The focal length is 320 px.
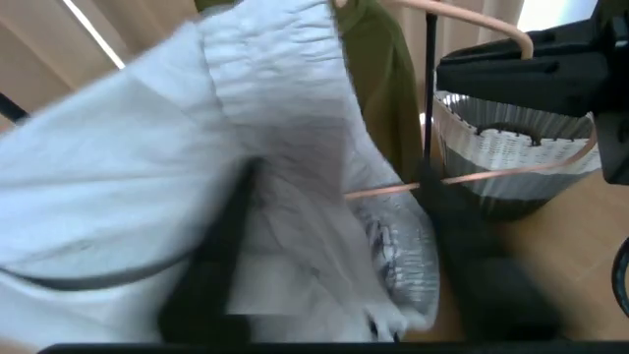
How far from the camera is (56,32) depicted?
20.89 inches

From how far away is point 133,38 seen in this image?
593 millimetres

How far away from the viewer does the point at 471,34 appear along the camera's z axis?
112.2 cm
